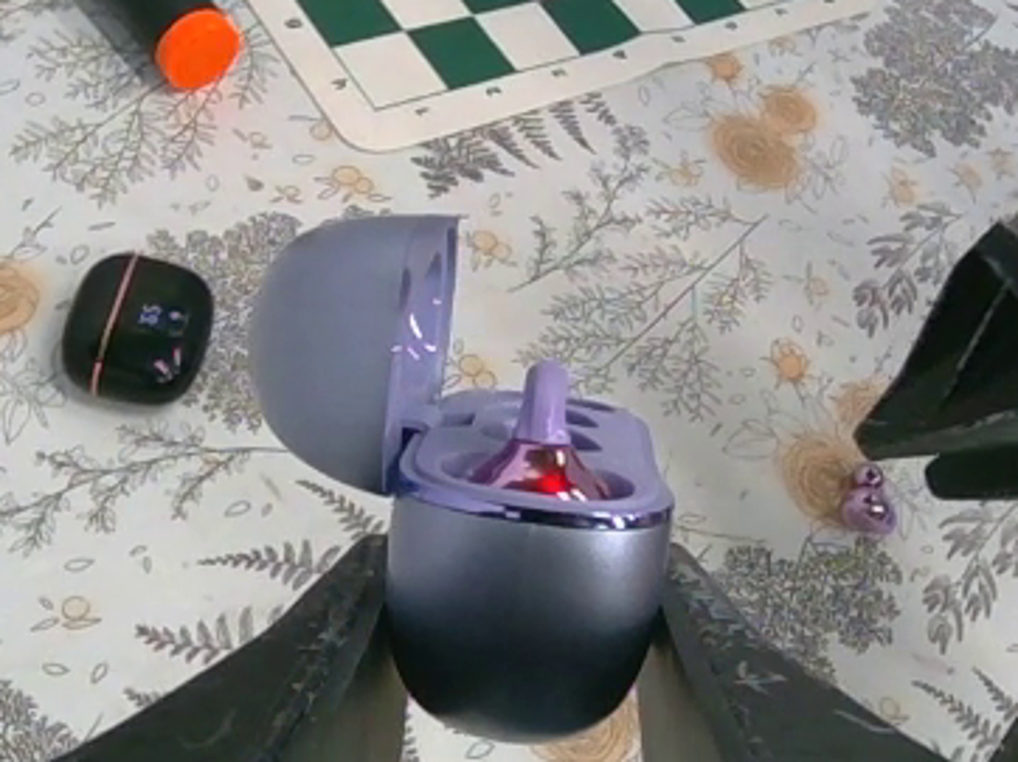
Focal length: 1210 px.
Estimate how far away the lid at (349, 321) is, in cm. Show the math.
Physical span ≈ 2.4 cm
Endpoints: (334, 477), (360, 217)
Span in pixels = √((360 - 334)² + (477 - 217)²) = 261 px
Distance = focal length × physical span / span in pixels = 1210 × 2.4 / 261 = 11.1 cm
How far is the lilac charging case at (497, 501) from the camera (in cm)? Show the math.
Physical span ≈ 5.2 cm
Endpoints: (349, 220), (609, 713)
Span in pixels = √((609 - 349)² + (713 - 220)²) = 557 px
Distance = focal length × physical span / span in pixels = 1210 × 5.2 / 557 = 11.3 cm
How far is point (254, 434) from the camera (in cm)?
40.8
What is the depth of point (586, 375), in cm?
46.4
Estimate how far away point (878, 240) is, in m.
0.556
